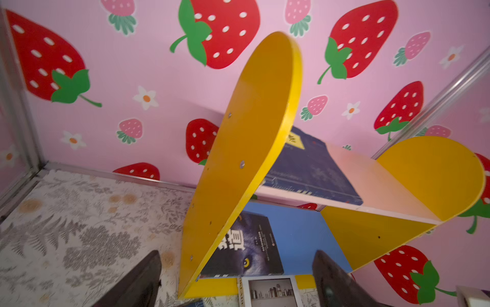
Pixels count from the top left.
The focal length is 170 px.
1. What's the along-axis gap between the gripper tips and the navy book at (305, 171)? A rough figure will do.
15 centimetres
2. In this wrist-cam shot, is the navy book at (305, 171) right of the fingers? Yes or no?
Yes
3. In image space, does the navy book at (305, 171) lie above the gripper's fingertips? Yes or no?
Yes
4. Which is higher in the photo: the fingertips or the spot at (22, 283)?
The fingertips
